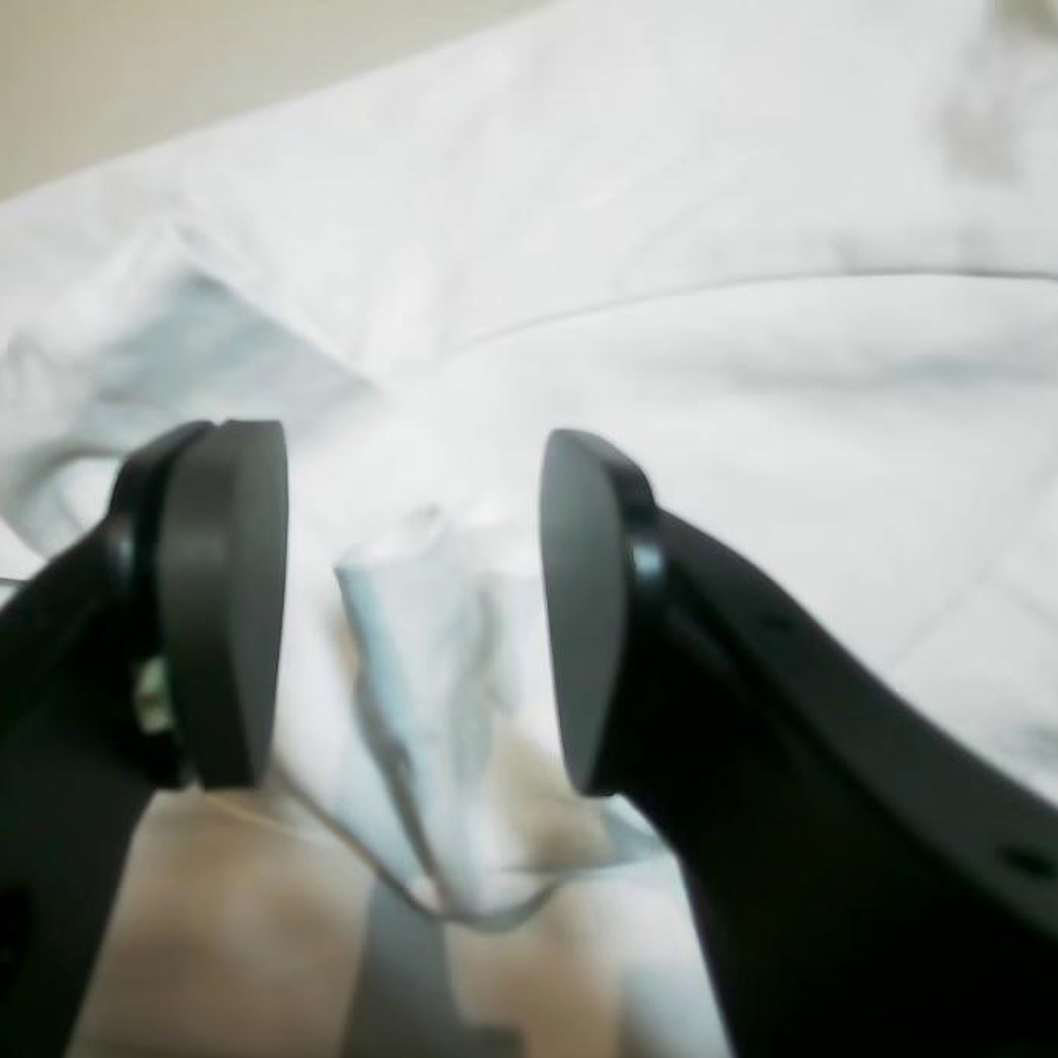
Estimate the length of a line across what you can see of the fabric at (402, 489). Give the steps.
Actual span: about 23.0 cm
Edges: (402, 65), (402, 980)
Span in pixels = 980 - 65 = 915 px
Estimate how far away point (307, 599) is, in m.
0.212
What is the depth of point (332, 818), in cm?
20.0
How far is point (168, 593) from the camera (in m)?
0.088
